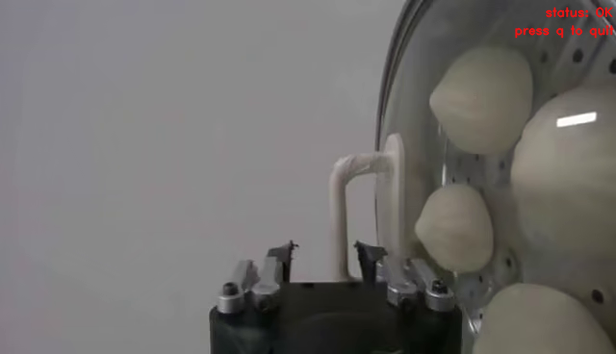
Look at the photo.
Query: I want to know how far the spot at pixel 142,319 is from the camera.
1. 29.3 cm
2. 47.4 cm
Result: 2.
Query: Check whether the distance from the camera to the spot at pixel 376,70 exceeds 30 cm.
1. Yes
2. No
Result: 1.
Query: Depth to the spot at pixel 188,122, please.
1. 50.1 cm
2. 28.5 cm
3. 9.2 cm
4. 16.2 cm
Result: 1.
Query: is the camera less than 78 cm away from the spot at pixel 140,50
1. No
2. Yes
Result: 2.
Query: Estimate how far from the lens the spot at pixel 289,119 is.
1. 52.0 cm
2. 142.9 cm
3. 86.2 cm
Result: 1.
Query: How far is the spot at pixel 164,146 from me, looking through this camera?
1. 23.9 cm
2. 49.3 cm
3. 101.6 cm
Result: 2.
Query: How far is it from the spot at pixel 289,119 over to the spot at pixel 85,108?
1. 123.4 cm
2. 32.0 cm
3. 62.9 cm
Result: 2.
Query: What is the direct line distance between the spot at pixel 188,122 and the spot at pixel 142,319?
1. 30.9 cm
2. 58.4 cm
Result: 1.
